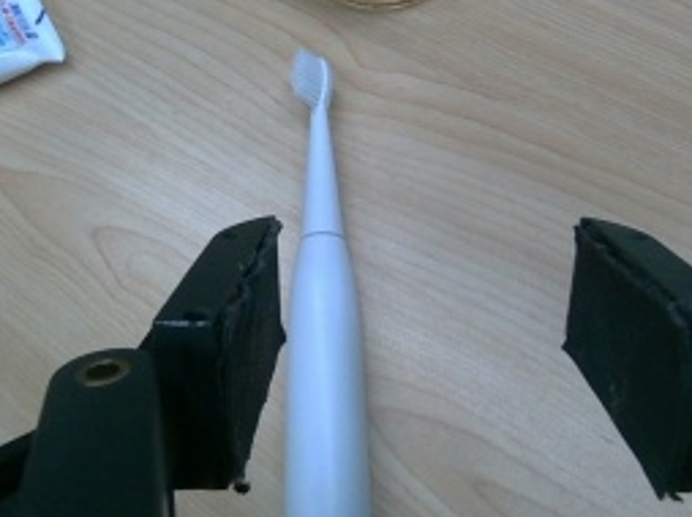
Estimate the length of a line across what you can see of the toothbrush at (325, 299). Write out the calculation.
True size ≈ 2.2 cm
Edge pixels: (290, 299), (355, 299)
Size in pixels = 355 − 290 = 65 px
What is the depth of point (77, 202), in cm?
23.3
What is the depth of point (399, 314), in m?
0.21
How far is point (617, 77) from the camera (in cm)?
24.4
